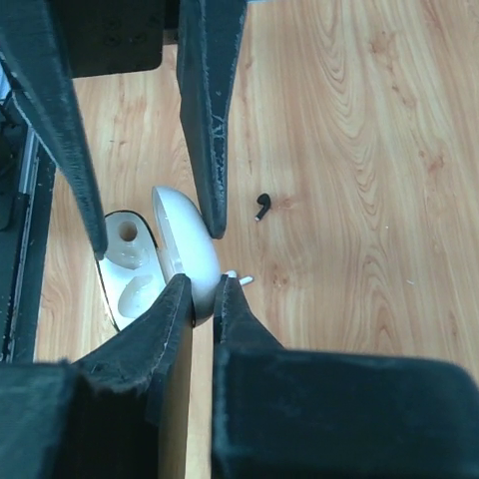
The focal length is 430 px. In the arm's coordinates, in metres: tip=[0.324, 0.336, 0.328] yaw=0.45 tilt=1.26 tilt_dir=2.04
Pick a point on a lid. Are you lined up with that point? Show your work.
Lid: pixel (187, 248)
Going straight down, the gripper lands at: (235, 369)
Offset right in the picture ≈ -0.002 m
Offset up in the picture ≈ 0.009 m
Picture right, in the arm's axes = (cos(yaw), sin(yaw)) = (cos(0.45), sin(0.45)) = (0.900, 0.435)
Picture up, in the arm's axes = (-sin(yaw), cos(yaw)) = (-0.435, 0.900)
Move = offset right · picture right + offset up · picture up = -0.002 · (0.900, 0.435) + 0.009 · (-0.435, 0.900) = (-0.006, 0.007) m
Target = tip + move = (0.324, 0.336) + (-0.006, 0.007) = (0.318, 0.343) m
Length of the move = √((-0.006)² + 0.007²) = 0.009 m
Lined up (within 0.02 m)? 0.009 < 0.02, so yes
